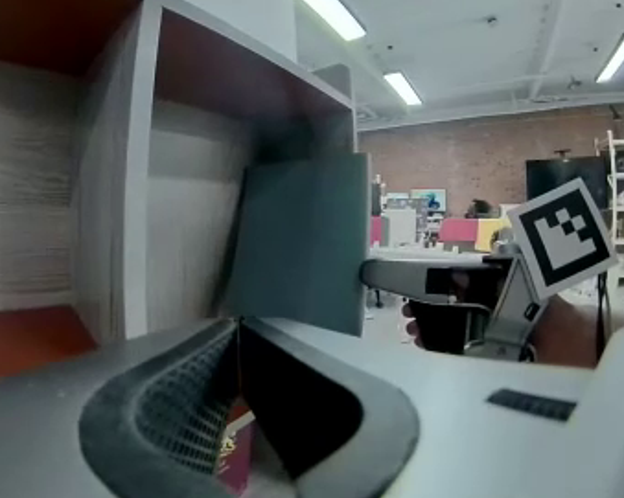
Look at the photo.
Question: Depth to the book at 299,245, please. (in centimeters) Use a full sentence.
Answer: From the lens, the book at 299,245 is about 30.5cm away.

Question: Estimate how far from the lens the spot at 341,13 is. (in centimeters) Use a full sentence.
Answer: The distance between the lens and the spot at 341,13 is 151.2cm.

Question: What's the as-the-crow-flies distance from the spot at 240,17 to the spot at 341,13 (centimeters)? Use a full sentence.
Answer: The vector from the spot at 240,17 to the spot at 341,13 has a length of 178.3cm.

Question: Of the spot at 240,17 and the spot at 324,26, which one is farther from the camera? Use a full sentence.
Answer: Of the spot at 324,26 and the spot at 240,17, the more remote from the camera is the spot at 324,26.

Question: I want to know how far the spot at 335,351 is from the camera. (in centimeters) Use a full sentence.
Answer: From the viewpoint of this photo, the spot at 335,351 is 9.1cm away.

